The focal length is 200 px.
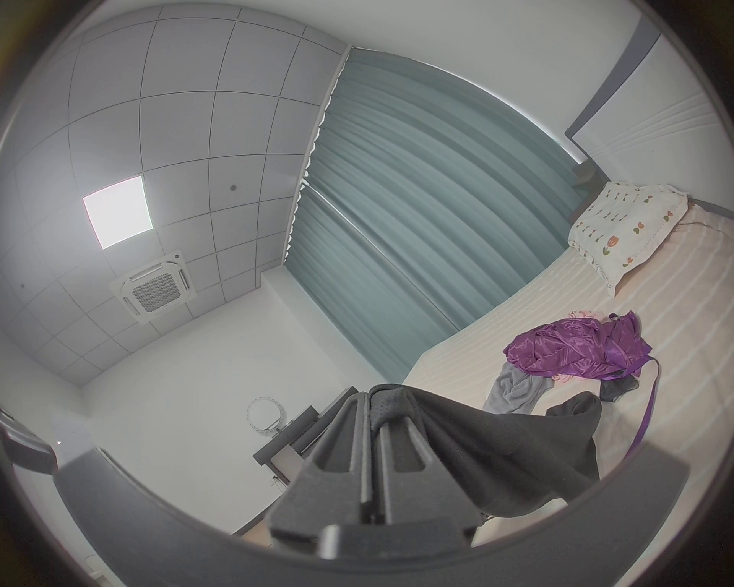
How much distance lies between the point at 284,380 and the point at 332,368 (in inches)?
29.28

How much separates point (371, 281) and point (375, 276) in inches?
3.63

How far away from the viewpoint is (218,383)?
227.5 centimetres

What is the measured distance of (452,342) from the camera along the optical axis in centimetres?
145.3

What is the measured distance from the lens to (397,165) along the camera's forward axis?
5.135 ft

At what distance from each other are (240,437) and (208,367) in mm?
1114

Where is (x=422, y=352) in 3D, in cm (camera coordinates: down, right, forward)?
(70.7, 67.6, 230.3)

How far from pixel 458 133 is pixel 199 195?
2.37m

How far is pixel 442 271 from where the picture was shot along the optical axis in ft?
5.72

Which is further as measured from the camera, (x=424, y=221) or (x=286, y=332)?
(x=286, y=332)

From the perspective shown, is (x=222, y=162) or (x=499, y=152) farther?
(x=222, y=162)

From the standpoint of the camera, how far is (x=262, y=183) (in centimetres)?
193.4

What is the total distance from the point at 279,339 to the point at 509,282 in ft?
10.28

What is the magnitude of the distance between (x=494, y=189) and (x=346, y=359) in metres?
2.79

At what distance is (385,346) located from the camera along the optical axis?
2665mm

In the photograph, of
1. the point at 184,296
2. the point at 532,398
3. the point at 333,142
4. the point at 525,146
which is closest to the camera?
the point at 532,398

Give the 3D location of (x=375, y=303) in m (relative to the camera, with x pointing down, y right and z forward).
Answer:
(0.120, 0.117, 2.437)

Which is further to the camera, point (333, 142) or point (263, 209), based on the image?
point (263, 209)

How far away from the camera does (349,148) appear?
1.75 meters

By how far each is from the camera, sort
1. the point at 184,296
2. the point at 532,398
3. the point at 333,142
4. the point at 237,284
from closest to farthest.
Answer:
the point at 532,398, the point at 333,142, the point at 184,296, the point at 237,284

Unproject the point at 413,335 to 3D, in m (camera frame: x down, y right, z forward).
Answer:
(0.490, 0.550, 2.281)

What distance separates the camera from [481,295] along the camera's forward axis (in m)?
1.61

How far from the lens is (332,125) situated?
171.9cm
